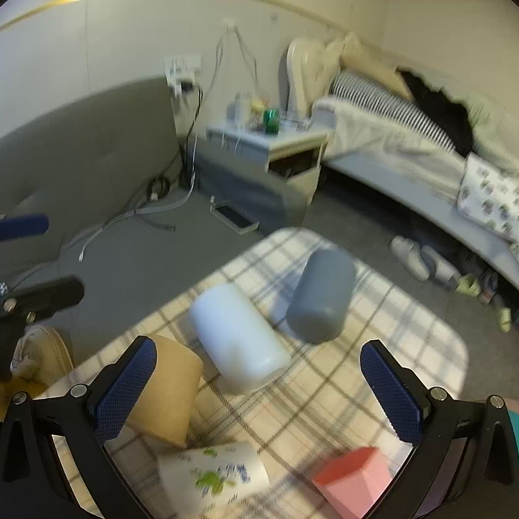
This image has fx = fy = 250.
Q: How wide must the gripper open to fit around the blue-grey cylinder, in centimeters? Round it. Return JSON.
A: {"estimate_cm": 6}
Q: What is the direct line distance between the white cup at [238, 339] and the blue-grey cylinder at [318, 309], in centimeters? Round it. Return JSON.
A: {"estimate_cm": 9}
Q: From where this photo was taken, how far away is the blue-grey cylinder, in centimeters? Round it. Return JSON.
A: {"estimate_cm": 25}
